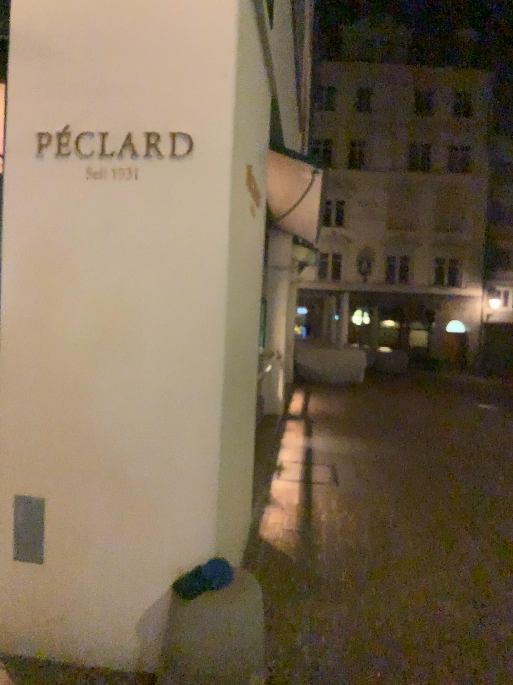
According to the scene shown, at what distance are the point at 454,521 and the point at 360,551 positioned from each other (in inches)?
46.2

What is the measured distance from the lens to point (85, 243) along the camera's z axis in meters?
2.45

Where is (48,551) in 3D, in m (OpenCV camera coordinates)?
(-0.91, 0.95, 2.53)

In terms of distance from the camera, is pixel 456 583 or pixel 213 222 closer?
pixel 213 222

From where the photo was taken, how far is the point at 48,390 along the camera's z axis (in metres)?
2.51

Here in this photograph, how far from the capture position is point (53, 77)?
8.03 feet

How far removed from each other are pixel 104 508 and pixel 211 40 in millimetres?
1986

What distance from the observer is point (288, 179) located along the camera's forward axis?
420 centimetres

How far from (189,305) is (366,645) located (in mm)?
1865

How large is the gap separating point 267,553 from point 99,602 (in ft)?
4.73

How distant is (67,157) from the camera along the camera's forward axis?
2.45 meters

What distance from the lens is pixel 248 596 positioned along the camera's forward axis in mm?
2332

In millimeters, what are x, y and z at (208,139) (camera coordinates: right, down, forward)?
(-191, -792, 2340)

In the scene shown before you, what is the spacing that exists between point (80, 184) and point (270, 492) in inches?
125

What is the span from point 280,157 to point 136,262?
1952 millimetres

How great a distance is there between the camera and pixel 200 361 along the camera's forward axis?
2404 mm

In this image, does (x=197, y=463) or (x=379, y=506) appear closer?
(x=197, y=463)

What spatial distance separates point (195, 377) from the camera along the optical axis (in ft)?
7.88

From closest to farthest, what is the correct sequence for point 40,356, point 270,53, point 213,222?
point 213,222 < point 40,356 < point 270,53

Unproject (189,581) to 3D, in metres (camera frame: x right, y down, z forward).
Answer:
(-0.26, 0.96, 2.26)

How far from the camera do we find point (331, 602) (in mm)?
3172

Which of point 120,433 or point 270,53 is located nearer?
point 120,433

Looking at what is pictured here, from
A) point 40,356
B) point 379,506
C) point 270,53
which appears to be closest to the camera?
point 40,356
